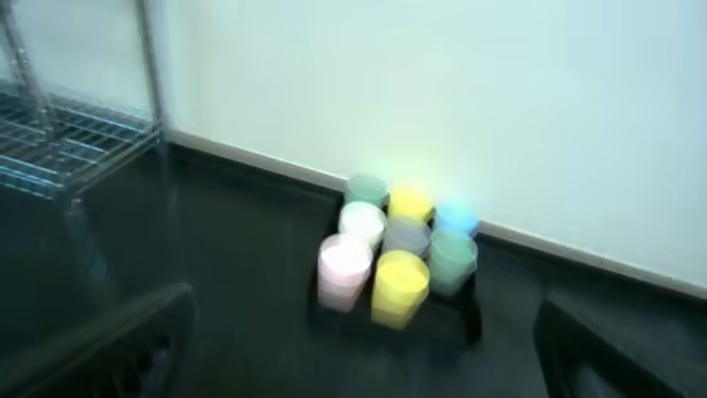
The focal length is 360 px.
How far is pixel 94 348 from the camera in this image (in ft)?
0.238

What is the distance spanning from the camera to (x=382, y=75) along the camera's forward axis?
58.9cm

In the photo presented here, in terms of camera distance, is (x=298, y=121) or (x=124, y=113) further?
(x=124, y=113)

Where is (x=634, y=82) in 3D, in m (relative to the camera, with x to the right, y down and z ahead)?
(0.411, -0.167, 0.504)

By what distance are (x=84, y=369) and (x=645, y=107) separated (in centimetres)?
68.2

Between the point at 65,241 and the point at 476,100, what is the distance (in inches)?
26.70

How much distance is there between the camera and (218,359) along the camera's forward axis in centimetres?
44.6

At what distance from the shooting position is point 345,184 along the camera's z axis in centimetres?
71.5

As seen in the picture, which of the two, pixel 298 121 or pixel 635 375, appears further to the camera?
pixel 298 121

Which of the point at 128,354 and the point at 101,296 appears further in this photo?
the point at 101,296

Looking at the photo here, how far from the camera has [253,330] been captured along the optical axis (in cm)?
48.8

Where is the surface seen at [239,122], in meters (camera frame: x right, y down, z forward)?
(-0.209, -0.153, 0.702)

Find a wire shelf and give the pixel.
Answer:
(66,132)

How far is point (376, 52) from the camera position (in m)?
0.574

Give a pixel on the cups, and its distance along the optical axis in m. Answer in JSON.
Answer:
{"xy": [399, 281], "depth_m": 0.516}

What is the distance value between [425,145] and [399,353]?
1.118 feet

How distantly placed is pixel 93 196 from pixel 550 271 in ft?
2.823

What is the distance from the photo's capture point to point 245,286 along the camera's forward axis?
54.5 centimetres

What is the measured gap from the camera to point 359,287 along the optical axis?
0.565 m
